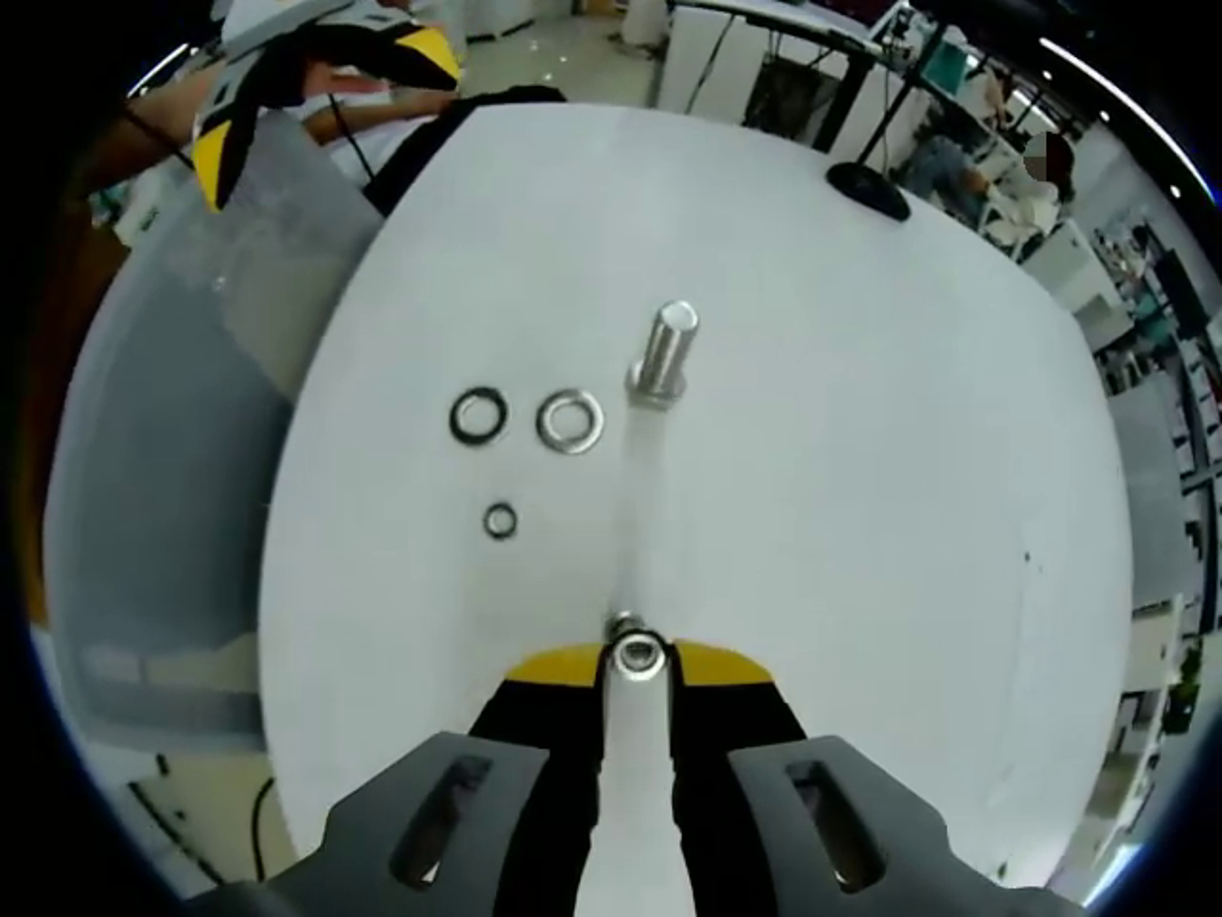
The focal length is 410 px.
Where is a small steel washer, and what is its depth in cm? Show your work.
Location: (569, 396)
Edge pixels: (537, 422), (604, 422)
Size in the image = 604 - 537 = 67 px
Real size ~ 3.6 cm
Distance = focal length * real size / size in the image = 410 * 3.6 / 67 = 22.0 cm
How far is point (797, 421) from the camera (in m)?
0.227
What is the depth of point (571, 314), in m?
0.233
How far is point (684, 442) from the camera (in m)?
0.216
